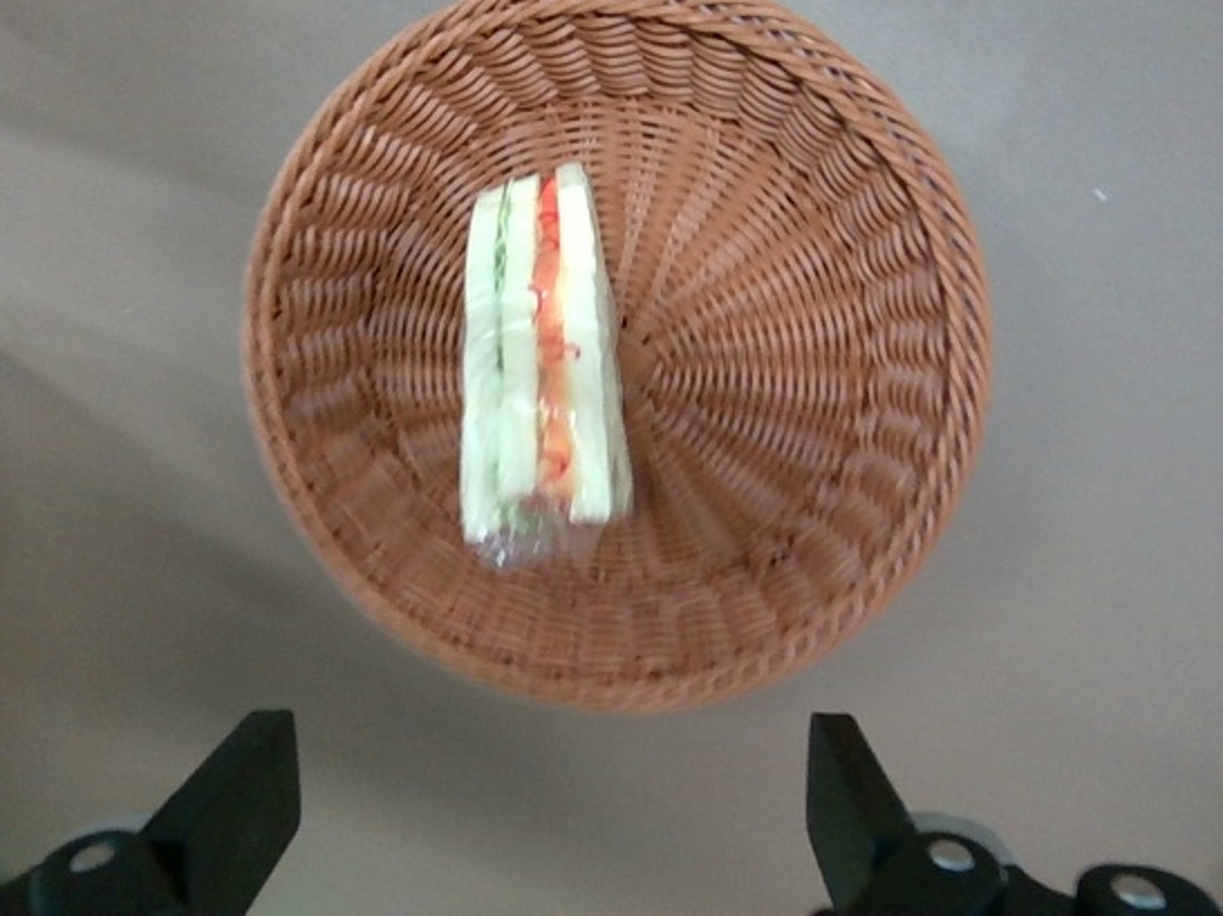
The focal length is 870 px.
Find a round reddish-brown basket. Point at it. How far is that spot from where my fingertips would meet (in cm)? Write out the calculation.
Where the fingertips would meet: at (559, 724), depth: about 16.3 cm
Round reddish-brown basket: at (794, 260), depth: about 36.3 cm
Forward = object depth - fingertip depth = 36.3 - 16.3 = 20.0 cm
Right of the fingertips: about 8.3 cm
Down from the fingertips: about -13.0 cm
Total distance = sqrt(forward^2 + right^2 + down^2) = sqrt(20.0^2 + 8.3^2 + (-13.0)^2) = 25.3 cm
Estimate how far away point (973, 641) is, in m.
0.420
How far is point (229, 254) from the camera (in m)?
0.392
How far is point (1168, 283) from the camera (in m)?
0.365
